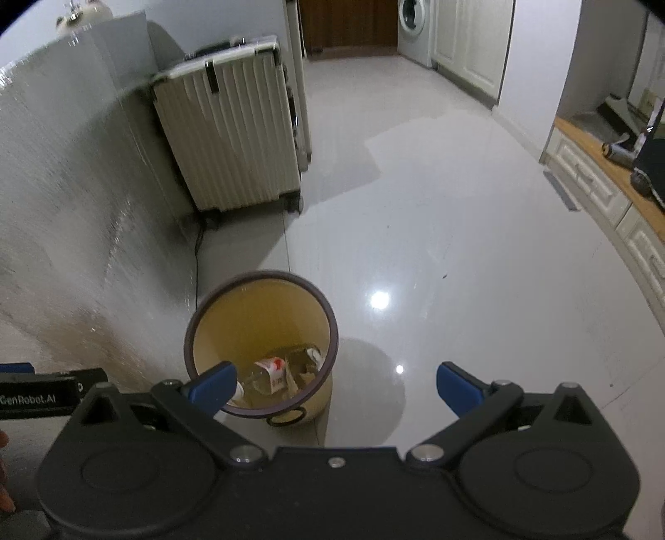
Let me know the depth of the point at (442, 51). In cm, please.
158.9 cm
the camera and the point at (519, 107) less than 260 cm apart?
Yes
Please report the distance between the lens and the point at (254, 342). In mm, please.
636 mm
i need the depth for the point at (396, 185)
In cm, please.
102.9 cm
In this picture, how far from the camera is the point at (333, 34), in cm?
210.8 cm
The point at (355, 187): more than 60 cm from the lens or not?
Yes
